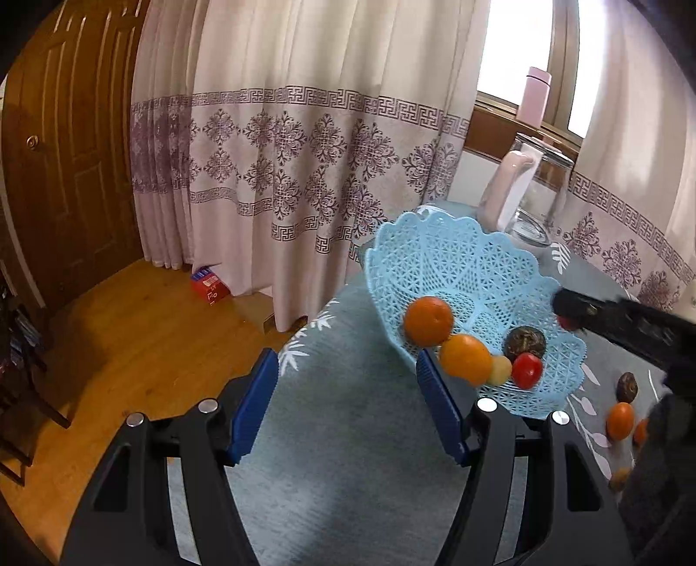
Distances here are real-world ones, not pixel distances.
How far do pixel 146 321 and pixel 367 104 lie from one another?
1247 millimetres

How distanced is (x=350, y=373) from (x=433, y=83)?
58.1 cm

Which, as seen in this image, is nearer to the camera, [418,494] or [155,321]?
[418,494]

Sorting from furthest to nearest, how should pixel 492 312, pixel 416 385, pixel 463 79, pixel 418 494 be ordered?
pixel 463 79 → pixel 492 312 → pixel 416 385 → pixel 418 494

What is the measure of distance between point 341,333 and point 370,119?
0.568 metres

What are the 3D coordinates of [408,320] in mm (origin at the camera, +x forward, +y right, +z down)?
(196, 47, 26)

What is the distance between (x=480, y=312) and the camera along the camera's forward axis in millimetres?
245

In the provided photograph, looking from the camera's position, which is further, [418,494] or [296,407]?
[296,407]

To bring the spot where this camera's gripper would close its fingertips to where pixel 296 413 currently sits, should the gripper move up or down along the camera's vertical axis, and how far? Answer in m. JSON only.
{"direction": "down", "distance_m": 0.045}

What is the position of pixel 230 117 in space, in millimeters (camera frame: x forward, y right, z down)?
(773, -419, -608)

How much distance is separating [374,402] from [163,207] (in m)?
1.301

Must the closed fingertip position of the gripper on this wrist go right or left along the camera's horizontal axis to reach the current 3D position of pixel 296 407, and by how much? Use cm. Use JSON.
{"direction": "left", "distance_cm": 3.1}

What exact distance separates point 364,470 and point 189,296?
4.242 feet

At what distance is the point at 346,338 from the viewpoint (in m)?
0.205

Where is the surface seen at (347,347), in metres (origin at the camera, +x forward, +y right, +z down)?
(0.198, 0.002, 0.047)

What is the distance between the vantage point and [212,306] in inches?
44.85

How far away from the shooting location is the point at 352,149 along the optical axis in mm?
612

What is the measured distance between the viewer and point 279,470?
121mm

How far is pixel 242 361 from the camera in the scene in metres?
0.954

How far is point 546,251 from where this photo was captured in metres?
0.403

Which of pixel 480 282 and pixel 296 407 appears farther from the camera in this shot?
pixel 480 282

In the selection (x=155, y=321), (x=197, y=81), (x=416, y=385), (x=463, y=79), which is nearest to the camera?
(x=416, y=385)

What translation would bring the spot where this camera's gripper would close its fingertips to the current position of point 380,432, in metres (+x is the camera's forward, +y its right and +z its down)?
(0.017, 0.022, 0.057)

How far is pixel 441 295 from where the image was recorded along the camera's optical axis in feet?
0.827

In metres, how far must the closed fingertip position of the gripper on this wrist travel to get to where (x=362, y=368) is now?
0.062

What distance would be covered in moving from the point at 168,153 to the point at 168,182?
0.457 feet

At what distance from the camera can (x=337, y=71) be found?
50.7 centimetres
